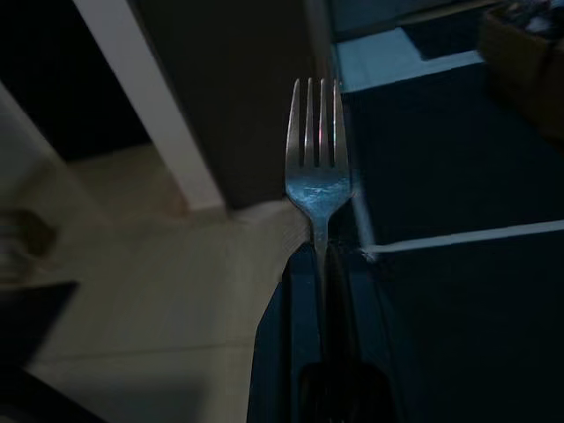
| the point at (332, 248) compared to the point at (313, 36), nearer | the point at (332, 248) |
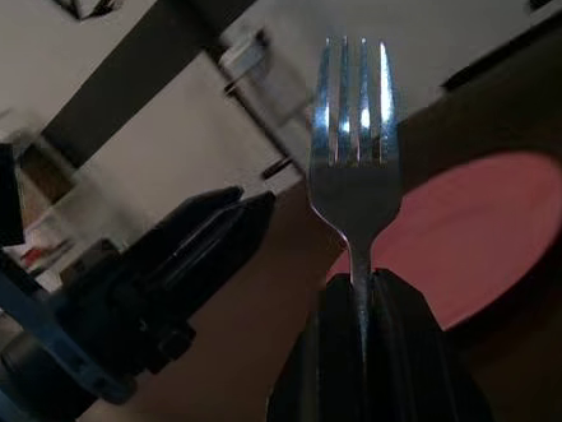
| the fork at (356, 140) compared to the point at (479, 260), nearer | the fork at (356, 140) |
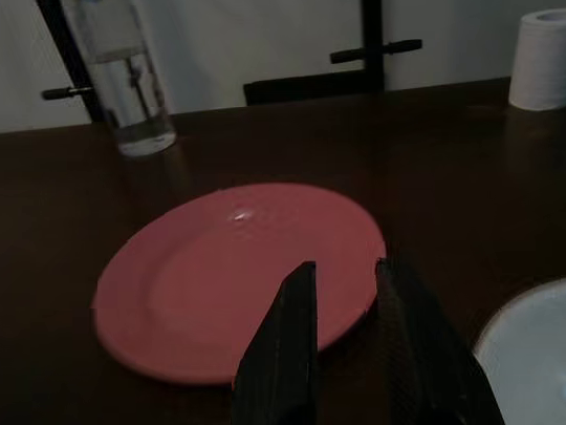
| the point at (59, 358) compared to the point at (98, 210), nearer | the point at (59, 358) |
